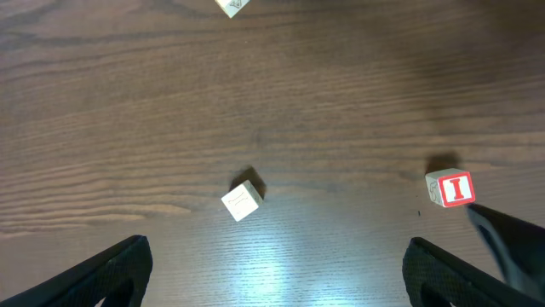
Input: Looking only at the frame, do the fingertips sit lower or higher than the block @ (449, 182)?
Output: lower
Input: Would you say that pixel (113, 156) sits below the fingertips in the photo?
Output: no
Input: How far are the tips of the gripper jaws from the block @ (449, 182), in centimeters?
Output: 23.9
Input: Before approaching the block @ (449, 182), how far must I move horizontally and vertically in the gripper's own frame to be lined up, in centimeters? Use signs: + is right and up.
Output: [16.8, -6.9]
